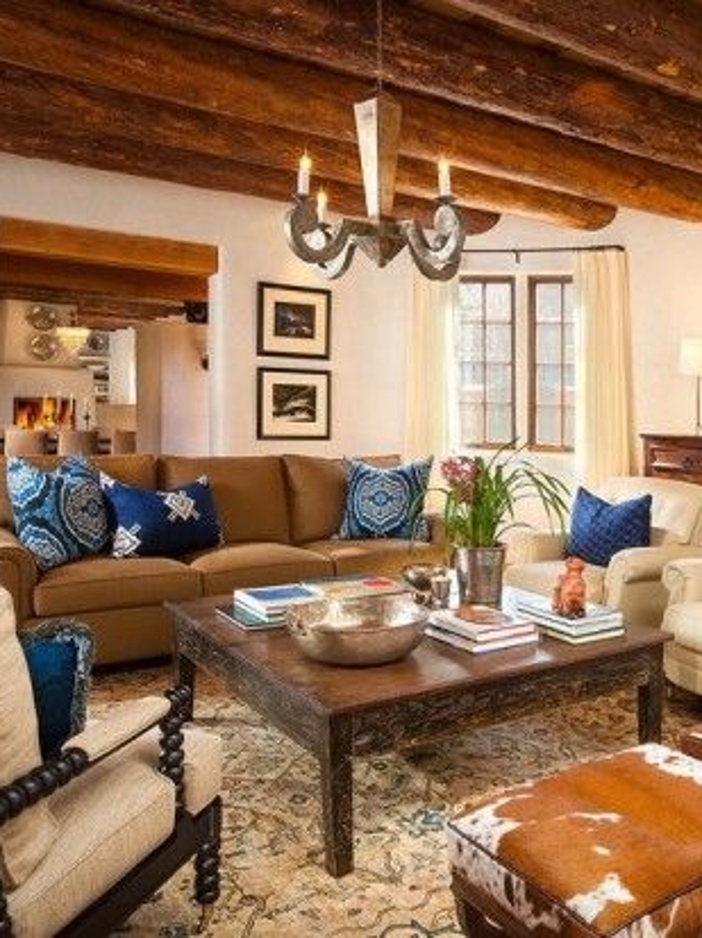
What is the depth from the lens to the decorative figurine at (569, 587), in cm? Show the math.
Edges: (570, 557), (570, 617)
Real span across the line of sight ≈ 19.5 cm
Span in pixels = 617 − 557 = 60 px
Focal length ≈ 870 px
Depth = focal length × real span ÷ span in pixels = 870 × 19.5 ÷ 60 = 282.8 cm
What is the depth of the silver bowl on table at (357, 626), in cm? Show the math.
Edges: (287, 631), (427, 619)
Real span across the line of sight ≈ 38.9 cm
Span in pixels = √((427 − 287)² + (631 − 619)²) = 141 px
Depth = focal length × real span ÷ span in pixels = 870 × 38.9 ÷ 141 = 240.0 cm
